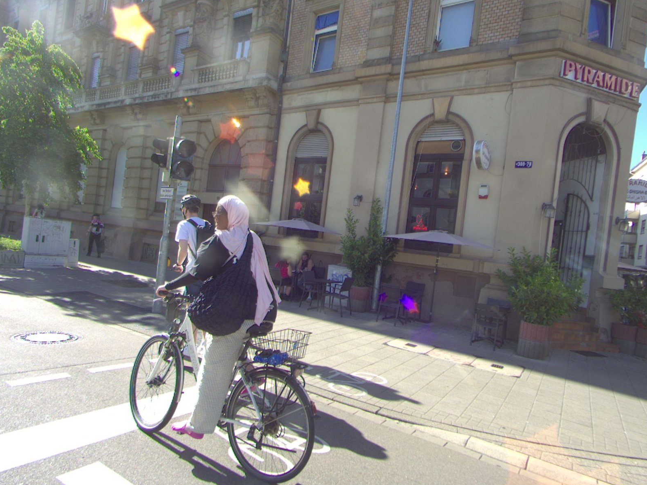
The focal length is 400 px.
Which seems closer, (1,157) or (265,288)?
(265,288)

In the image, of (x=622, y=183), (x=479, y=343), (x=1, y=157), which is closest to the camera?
(x=479, y=343)

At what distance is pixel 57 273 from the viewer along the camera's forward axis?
38.1 ft

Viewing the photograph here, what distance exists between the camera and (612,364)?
24.6ft

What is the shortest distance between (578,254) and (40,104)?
52.2ft

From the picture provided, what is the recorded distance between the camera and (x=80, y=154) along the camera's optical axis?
45.7 feet

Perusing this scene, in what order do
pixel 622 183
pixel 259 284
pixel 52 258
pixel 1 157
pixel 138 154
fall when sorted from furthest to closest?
pixel 138 154, pixel 52 258, pixel 1 157, pixel 622 183, pixel 259 284

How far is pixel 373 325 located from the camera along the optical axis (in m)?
8.61

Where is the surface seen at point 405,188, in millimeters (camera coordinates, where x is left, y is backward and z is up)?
(-2171, -10594, 1363)

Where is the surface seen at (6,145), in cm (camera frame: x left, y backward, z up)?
(921, -1216, 273)

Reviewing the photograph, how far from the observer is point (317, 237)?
12.3 m

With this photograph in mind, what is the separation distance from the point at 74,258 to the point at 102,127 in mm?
8307

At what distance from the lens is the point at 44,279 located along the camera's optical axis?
10.3 meters

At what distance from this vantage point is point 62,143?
13103 millimetres

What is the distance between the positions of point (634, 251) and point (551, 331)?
50470 millimetres

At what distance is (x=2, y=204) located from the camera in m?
25.0

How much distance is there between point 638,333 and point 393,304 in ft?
18.1

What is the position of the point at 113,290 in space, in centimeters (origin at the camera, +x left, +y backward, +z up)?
(501, -979, -112)

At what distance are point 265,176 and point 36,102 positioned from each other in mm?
7158

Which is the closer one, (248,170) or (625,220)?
(625,220)

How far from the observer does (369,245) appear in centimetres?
1026

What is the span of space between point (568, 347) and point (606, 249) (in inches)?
103

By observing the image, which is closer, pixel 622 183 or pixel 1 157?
pixel 622 183
